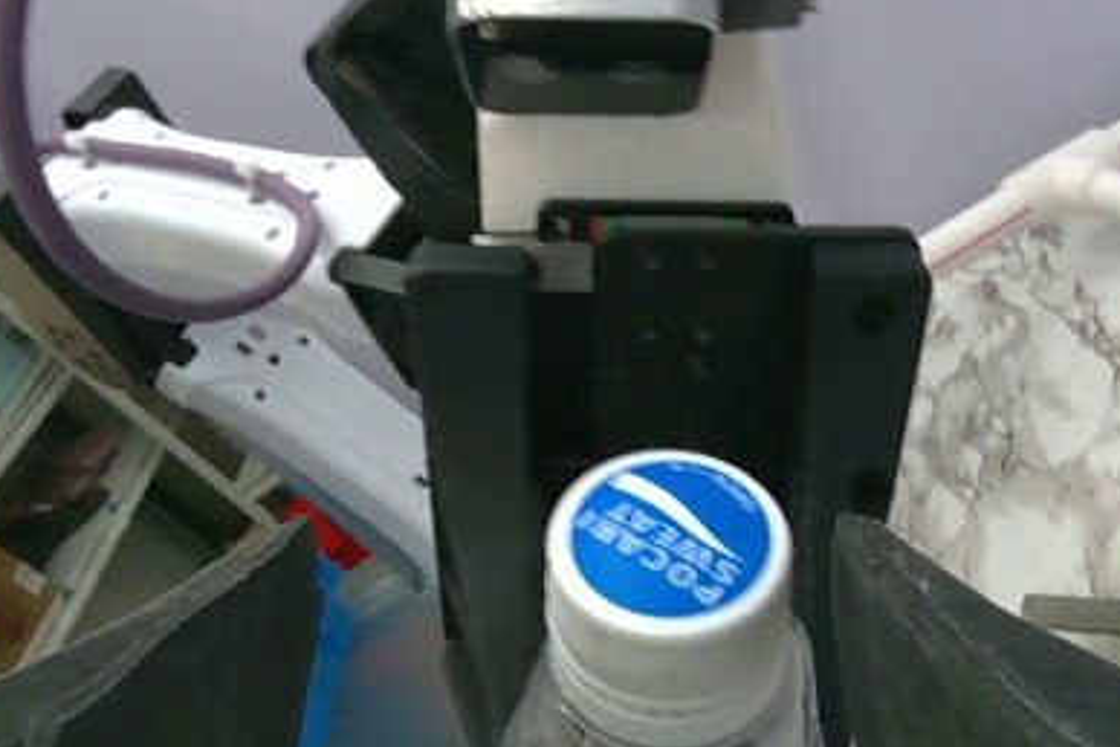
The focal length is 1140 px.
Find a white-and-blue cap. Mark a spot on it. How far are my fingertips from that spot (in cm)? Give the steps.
Where the fingertips would meet: at (571, 542), depth ≈ 14.9 cm
White-and-blue cap: at (669, 551), depth ≈ 13.4 cm
Ahead = object depth - fingertip depth = 13.4 - 14.9 = -1.5 cm
Right of the fingertips ≈ 1.2 cm
Down from the fingertips ≈ -0.1 cm
Straight-line distance = √(ahead² + right² + down²) = √((-1.5)² + 1.2² + (-0.1)²) = 1.9 cm
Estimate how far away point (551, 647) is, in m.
0.14
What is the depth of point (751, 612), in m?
0.13
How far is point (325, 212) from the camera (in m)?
0.38
